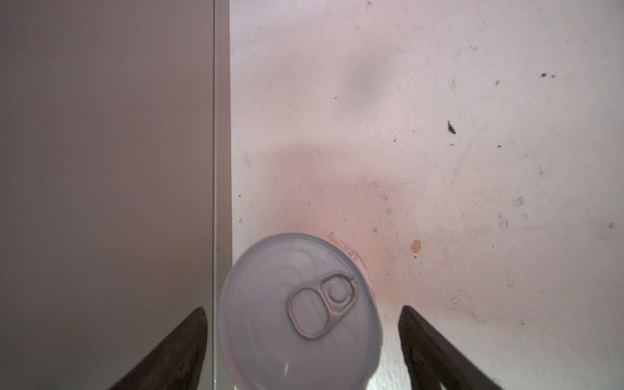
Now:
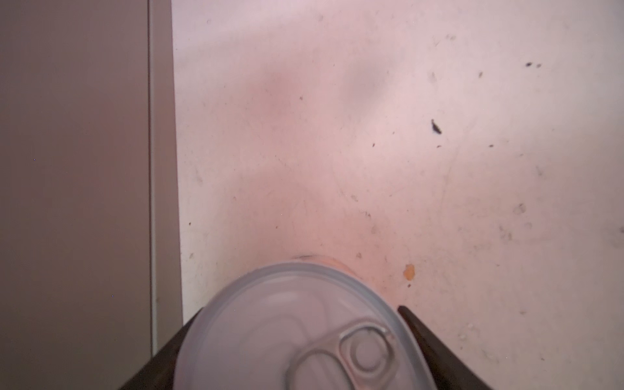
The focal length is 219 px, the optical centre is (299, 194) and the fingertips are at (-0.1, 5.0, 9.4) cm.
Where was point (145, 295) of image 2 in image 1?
[209, 245]
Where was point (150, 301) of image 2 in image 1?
[212, 249]
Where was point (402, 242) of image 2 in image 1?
[412, 222]
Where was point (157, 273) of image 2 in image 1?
[216, 230]
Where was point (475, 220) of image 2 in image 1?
[478, 208]
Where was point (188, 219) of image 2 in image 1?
[238, 192]
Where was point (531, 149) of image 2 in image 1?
[536, 151]
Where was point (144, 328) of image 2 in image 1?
[207, 268]
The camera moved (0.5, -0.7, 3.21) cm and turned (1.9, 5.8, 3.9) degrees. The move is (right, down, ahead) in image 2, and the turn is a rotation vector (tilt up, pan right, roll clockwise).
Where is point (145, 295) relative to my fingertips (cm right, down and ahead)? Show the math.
Match in image 1: (209, 245)
Lens distortion: small
Corrected for the turn = (209, 245) rotated by (-1.9, -5.8, -3.9) degrees = (185, 263)
Disparity in x = 185 - 145 = 40 px
Pixels from centre = 185 - 299 = -114 px
Depth = (focal length * move right - pixels from centre * move ahead) / disparity = (219 * 0.5 - (-114) * 3.21) / 40 = (109.5 - (-365.94)) / 40 = 475.44 / 40 = 11.9 cm
Right of the camera ≈ -8.4 cm
Down from the camera ≈ 5.2 cm
Offset = (right, down, depth) - fingertips = (-8.4, 5.2, 11.9) - (-0.1, 5.0, 9.4) = (-8.3, 0.2, 2.5) cm
Would the fingertips close on that exact spot? no
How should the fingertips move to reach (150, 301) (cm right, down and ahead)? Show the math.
Match in image 1: (212, 249)
Lens distortion: small
Corrected for the turn = (212, 249) rotated by (-1.9, -5.8, -3.9) degrees = (189, 266)
Disparity in x = 189 - 150 = 39 px
Pixels from centre = 189 - 299 = -110 px
Depth = (focal length * move right - pixels from centre * move ahead) / disparity = (219 * 0.5 - (-110) * 3.21) / 39 = (109.5 - (-353.1)) / 39 = 462.6 / 39 = 11.9 cm
Right of the camera ≈ -8.1 cm
Down from the camera ≈ 5.4 cm
Offset = (right, down, depth) - fingertips = (-8.1, 5.4, 11.9) - (-0.1, 5.0, 9.4) = (-8.0, 0.4, 2.5) cm
Would the fingertips close on that exact spot? no
